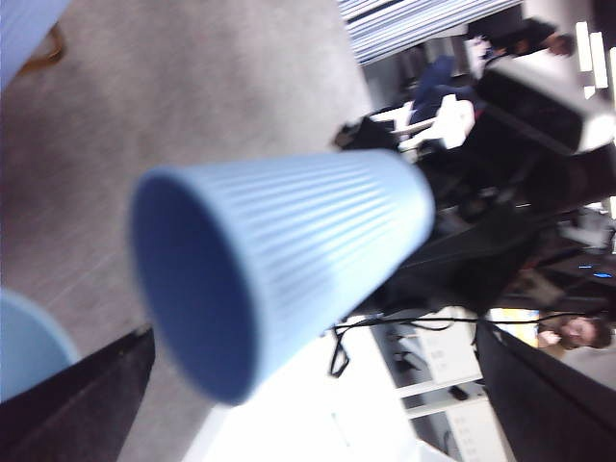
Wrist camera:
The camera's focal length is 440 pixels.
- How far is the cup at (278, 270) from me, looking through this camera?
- 10.0 centimeters
